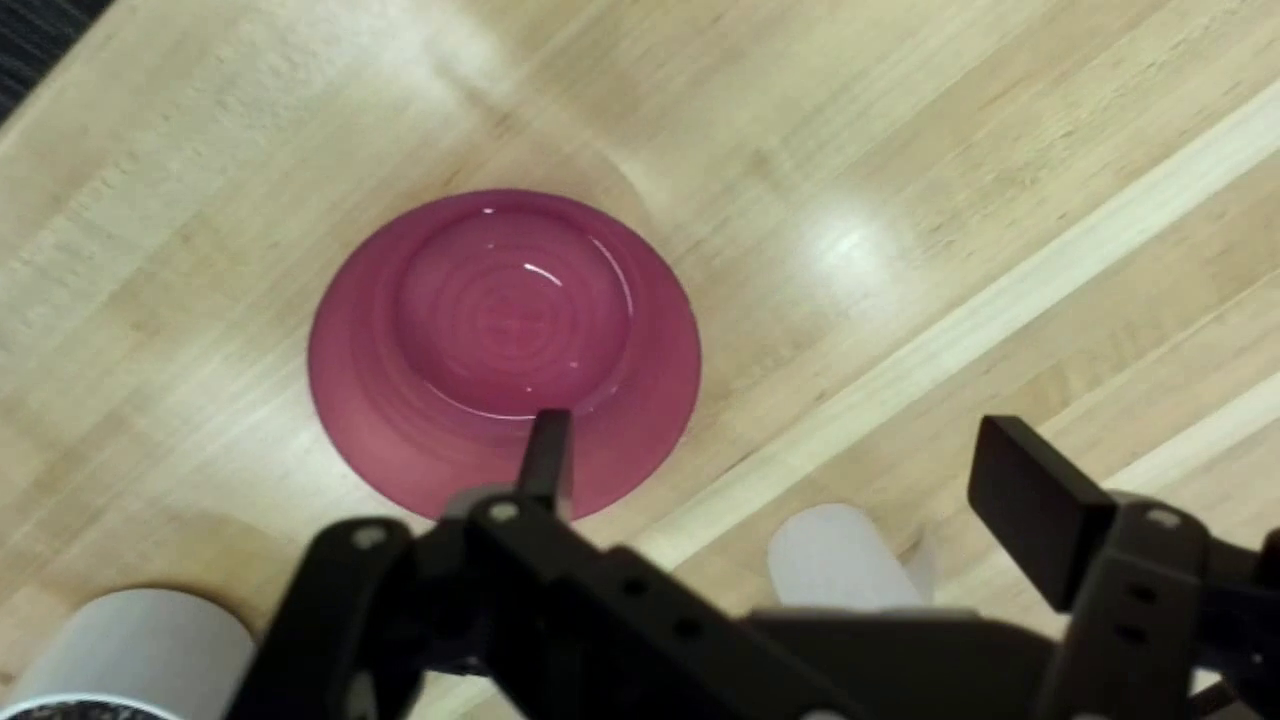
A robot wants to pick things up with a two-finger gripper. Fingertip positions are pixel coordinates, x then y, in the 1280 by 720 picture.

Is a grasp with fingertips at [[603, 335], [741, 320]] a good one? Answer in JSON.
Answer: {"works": true}

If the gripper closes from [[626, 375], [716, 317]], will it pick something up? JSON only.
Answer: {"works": false, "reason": "slips"}

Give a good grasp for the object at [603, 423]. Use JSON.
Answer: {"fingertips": [[621, 344], [717, 336]]}

